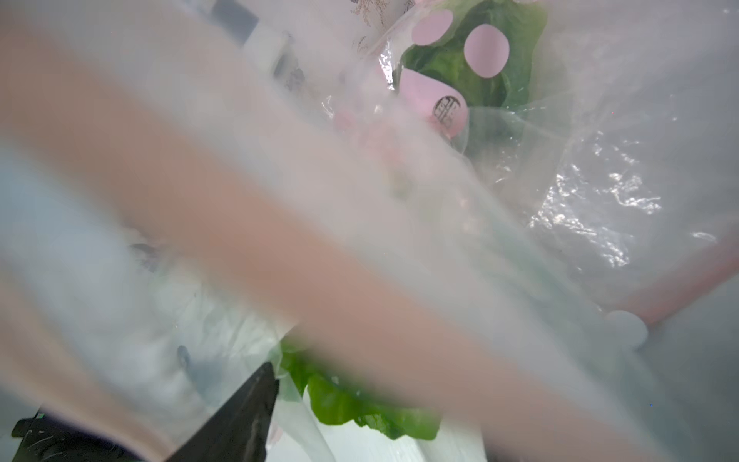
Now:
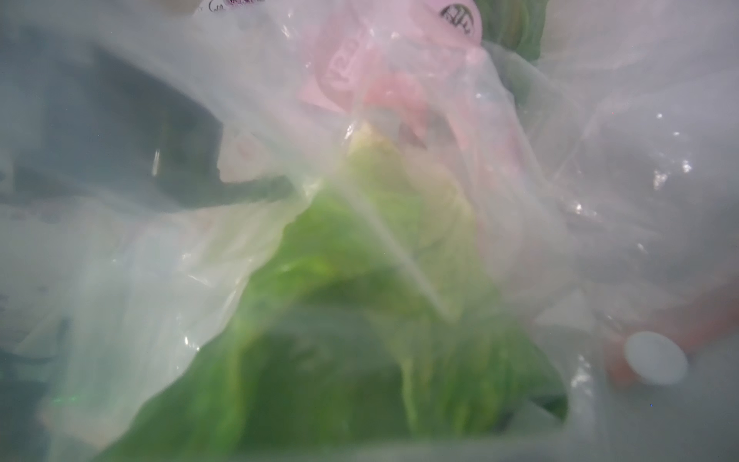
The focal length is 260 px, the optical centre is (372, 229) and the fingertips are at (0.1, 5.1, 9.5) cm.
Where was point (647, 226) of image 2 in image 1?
[624, 230]
